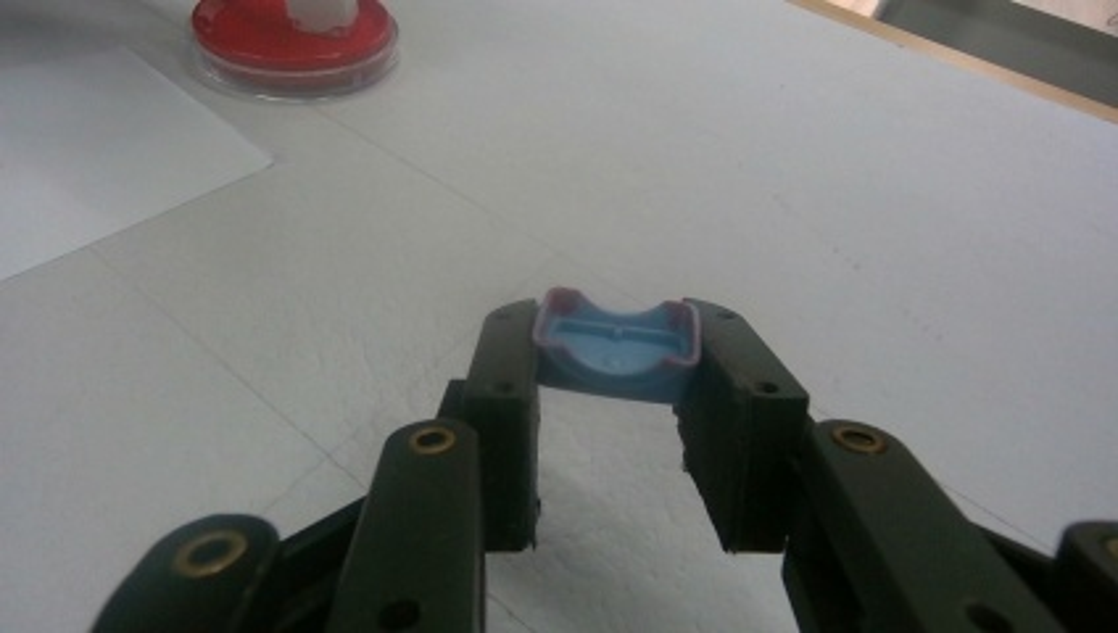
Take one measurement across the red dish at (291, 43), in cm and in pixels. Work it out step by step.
Actual span ~ 7.0 cm
Edges: (199, 48), (394, 48)
Span in the image = 394 - 199 = 195 px
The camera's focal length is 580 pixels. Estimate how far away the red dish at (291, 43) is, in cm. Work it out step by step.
Distance = focal length * actual span / span in the image = 580 * 7.0 / 195 = 20.8 cm
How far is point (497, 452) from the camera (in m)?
0.064
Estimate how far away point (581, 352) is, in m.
0.079
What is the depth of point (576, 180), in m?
0.212
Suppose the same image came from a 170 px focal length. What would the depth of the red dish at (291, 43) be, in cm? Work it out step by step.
Distance = focal length * actual span / span in the image = 170 * 7.0 / 195 = 6.1 cm
